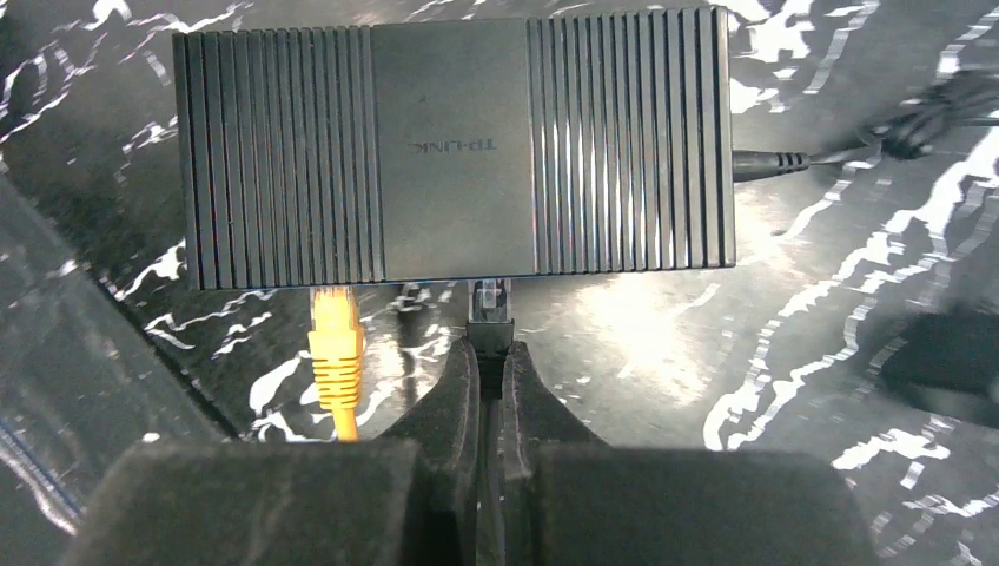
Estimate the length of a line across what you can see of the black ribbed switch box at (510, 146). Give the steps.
Physical size ≈ 13.4 cm
Endpoints: (181, 163), (730, 136)
Size in the image = sqrt((730 - 181)^2 + (163 - 136)^2) = 550 px
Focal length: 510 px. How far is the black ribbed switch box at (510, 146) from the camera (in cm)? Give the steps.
Depth = focal length * physical size / size in the image = 510 * 13.4 / 550 = 12.4 cm
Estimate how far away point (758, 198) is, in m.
0.210
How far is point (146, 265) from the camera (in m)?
0.204
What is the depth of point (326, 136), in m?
0.126
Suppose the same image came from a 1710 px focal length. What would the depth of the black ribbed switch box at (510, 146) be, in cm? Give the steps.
Depth = focal length * physical size / size in the image = 1710 * 13.4 / 550 = 41.7 cm
